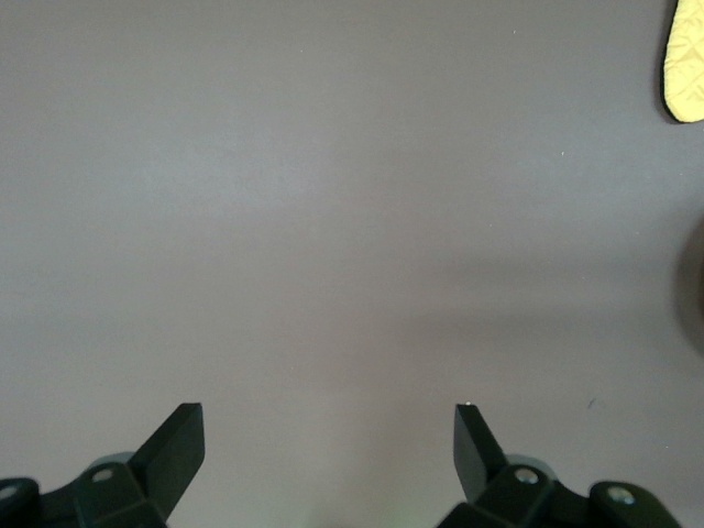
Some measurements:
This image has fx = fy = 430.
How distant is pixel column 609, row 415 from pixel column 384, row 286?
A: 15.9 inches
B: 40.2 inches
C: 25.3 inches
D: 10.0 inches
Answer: A: 15.9 inches
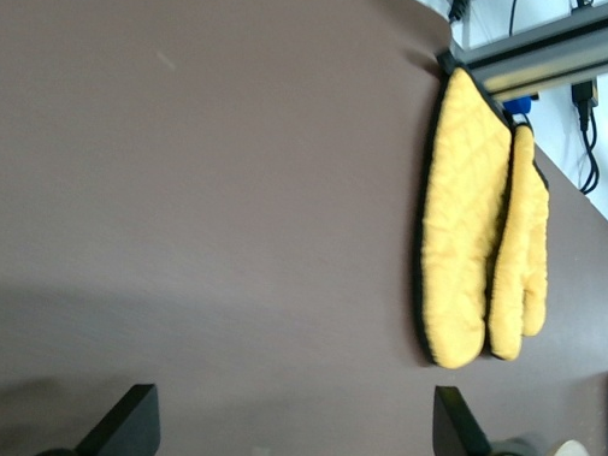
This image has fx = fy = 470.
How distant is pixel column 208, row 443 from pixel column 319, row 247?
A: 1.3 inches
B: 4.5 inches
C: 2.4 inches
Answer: B: 4.5 inches
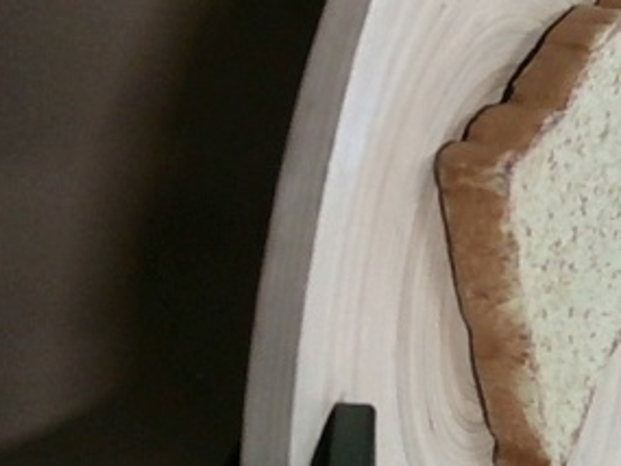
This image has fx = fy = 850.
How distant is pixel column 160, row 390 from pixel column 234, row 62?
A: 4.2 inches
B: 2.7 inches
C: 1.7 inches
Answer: B: 2.7 inches
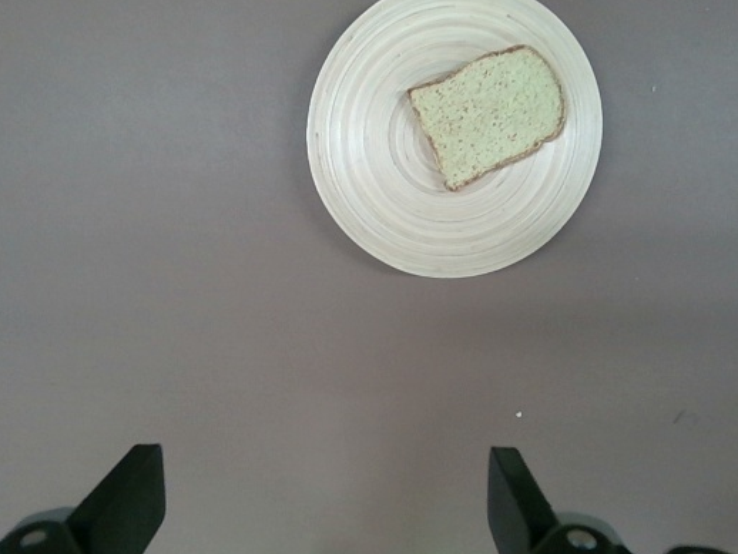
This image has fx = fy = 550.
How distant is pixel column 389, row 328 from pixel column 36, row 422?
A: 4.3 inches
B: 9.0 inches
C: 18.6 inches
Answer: C: 18.6 inches
